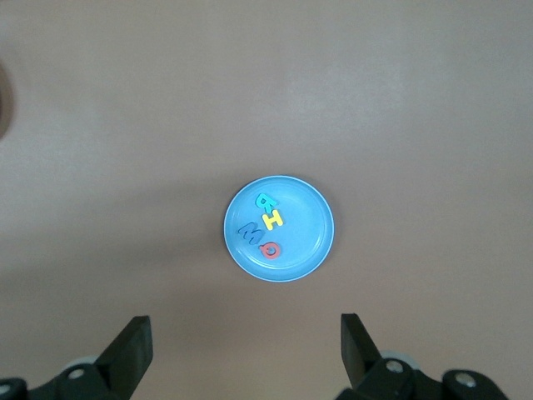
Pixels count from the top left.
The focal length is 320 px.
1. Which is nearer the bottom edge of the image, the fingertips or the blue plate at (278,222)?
the fingertips
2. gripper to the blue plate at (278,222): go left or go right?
right
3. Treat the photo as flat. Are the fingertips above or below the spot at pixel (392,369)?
above
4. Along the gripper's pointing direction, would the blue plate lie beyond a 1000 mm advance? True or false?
false
